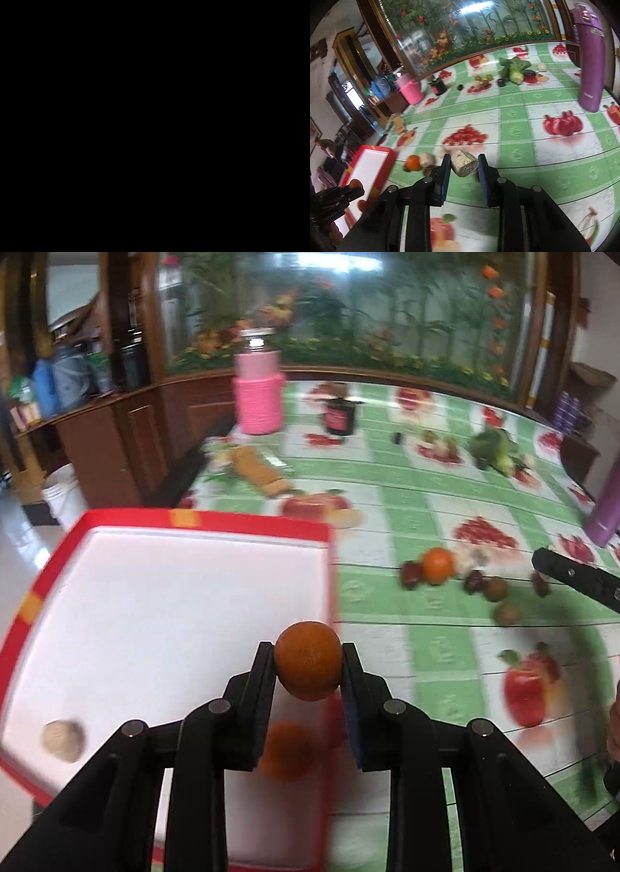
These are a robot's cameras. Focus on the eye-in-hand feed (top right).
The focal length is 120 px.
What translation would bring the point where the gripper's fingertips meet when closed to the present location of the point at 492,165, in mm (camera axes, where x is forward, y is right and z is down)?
(39, 41, 20)

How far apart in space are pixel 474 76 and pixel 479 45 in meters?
0.852

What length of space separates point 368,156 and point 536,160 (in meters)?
0.492

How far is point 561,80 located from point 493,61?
29.0cm

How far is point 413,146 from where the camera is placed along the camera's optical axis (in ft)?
0.921

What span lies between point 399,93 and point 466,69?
117.9 centimetres

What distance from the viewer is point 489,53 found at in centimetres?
42.8

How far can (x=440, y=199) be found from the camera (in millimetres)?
64

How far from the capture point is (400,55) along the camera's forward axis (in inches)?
43.85

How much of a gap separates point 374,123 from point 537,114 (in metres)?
4.749

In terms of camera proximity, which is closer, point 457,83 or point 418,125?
point 418,125

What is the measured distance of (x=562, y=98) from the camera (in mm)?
196

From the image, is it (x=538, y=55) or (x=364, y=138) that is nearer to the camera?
(x=538, y=55)

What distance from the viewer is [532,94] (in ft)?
0.801

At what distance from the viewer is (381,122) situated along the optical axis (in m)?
1.987

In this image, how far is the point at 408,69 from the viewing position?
1.240m

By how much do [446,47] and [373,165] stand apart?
1260 mm

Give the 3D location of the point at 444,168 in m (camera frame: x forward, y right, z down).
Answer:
(0.093, -0.016, 0.033)

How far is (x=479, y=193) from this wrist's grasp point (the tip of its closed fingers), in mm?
59

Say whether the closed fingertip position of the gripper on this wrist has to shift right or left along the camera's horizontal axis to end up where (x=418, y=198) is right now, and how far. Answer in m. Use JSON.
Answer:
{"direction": "left", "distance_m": 0.027}

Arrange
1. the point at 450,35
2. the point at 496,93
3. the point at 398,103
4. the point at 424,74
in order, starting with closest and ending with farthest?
the point at 496,93 → the point at 450,35 → the point at 424,74 → the point at 398,103

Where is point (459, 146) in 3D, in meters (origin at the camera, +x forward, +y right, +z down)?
(0.221, -0.007, 0.034)

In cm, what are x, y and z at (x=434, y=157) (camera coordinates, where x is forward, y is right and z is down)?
(22.5, -5.8, 5.9)

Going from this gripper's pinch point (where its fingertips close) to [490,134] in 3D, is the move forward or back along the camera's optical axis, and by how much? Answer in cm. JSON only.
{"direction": "forward", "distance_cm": 8.3}

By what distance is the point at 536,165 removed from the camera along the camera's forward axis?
13.8 centimetres

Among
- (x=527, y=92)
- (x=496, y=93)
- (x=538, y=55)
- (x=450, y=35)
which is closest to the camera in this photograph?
(x=527, y=92)

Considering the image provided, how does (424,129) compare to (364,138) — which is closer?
(424,129)
